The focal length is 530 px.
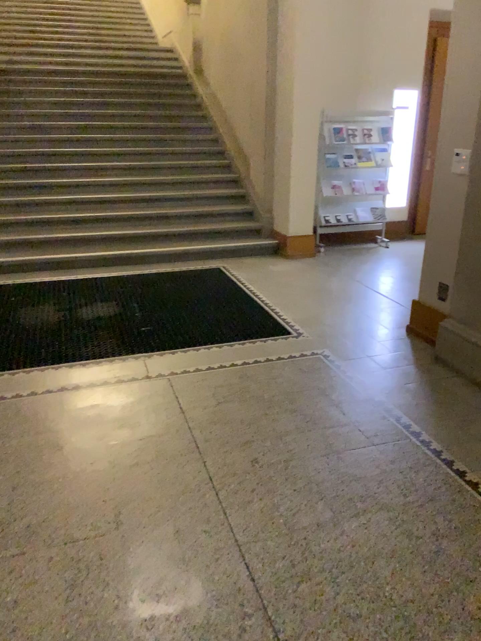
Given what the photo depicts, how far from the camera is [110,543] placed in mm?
1923

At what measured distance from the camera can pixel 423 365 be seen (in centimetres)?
332

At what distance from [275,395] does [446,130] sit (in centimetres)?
195

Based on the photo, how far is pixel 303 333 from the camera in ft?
12.6

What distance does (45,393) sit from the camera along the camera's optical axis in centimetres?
300

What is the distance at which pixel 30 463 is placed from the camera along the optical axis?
2377 mm

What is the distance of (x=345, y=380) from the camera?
10.3ft

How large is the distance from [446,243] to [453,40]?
47.4 inches

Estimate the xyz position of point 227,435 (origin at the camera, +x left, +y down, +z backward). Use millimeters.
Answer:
(56, 596, -2580)

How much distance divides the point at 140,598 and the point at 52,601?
10.9 inches

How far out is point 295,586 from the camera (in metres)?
1.74

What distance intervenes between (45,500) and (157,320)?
206 cm

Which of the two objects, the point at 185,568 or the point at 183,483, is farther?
the point at 183,483

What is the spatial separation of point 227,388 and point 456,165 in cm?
191

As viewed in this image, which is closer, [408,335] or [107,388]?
[107,388]

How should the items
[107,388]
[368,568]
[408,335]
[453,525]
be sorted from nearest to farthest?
[368,568]
[453,525]
[107,388]
[408,335]

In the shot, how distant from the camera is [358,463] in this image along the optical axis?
238 centimetres

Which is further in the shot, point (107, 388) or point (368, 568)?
point (107, 388)

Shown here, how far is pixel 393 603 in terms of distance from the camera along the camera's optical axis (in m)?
1.68

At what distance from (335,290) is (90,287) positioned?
2.24m

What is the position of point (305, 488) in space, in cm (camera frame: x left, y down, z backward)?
(-28, 73, -221)

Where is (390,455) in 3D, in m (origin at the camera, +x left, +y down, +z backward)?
(-0.69, 0.65, -2.43)

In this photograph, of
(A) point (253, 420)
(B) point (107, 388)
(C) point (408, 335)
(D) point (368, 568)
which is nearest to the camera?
(D) point (368, 568)
